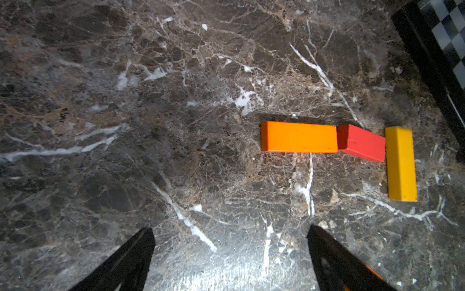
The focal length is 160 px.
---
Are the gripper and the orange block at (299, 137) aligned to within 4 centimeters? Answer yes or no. no
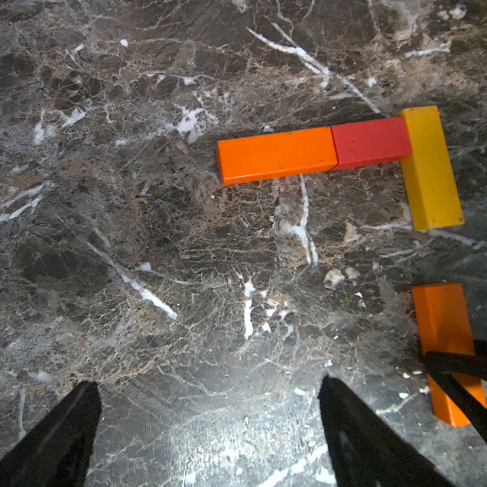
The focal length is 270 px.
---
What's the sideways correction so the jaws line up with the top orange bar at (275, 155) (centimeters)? right: 5.3 centimeters
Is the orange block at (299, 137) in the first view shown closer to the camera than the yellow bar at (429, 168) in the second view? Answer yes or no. yes
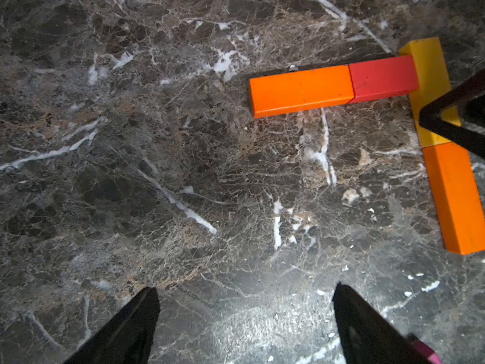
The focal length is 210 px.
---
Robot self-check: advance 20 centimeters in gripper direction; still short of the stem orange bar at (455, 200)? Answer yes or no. no
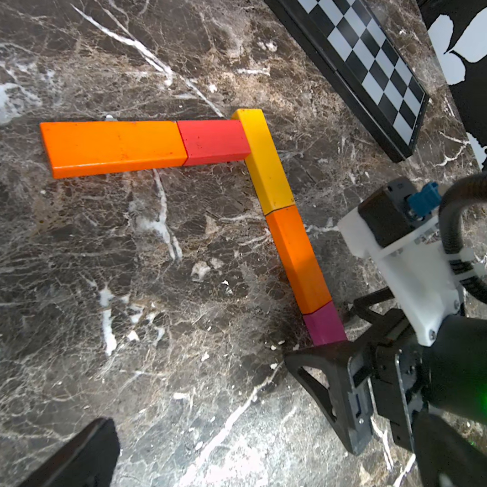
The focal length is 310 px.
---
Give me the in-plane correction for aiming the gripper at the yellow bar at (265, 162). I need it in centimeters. right: 0.4 centimeters / up: 3.3 centimeters
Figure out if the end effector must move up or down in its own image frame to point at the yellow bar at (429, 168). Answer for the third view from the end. up
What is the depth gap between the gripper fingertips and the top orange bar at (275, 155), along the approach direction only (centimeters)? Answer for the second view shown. 14.7 centimeters
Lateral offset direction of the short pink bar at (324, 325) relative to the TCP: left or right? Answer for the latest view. right
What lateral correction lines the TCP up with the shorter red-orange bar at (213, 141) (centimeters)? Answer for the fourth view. left: 3.9 centimeters
